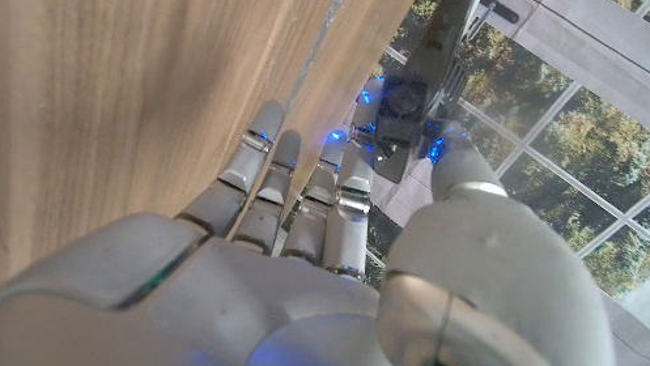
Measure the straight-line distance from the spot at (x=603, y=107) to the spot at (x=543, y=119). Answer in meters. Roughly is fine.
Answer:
It comes to 0.09 meters.
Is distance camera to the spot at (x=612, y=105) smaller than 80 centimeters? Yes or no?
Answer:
yes
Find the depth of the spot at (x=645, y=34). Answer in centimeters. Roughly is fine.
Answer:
The spot at (x=645, y=34) sits about 44 centimeters away.
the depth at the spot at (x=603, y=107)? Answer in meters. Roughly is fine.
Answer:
It's about 0.49 meters away.
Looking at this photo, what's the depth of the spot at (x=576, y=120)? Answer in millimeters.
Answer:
Somewhere near 508 millimeters.
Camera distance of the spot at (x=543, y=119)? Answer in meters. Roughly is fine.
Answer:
0.52 meters from the camera.
